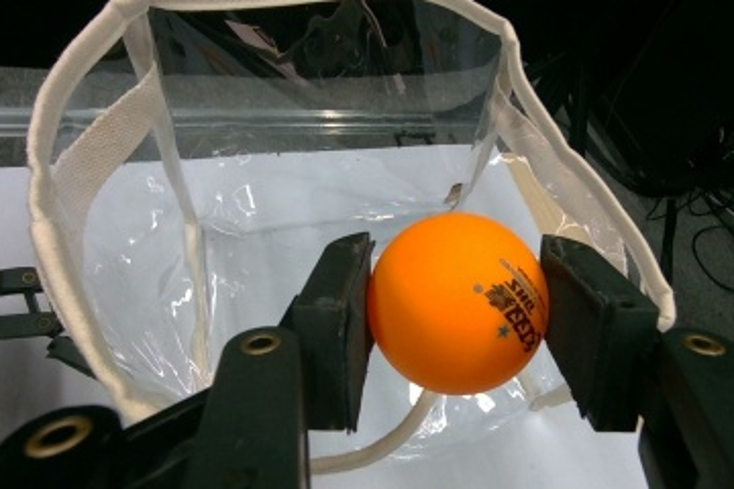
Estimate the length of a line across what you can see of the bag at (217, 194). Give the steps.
Physical span ~ 21.5 cm
Edge pixels: (31, 227), (559, 134)
Apparent span = sqrt((559 - 31)**2 + (227 - 134)**2) = 536 px
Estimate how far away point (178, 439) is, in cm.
6.4
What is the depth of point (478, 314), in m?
0.08
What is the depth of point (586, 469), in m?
0.34
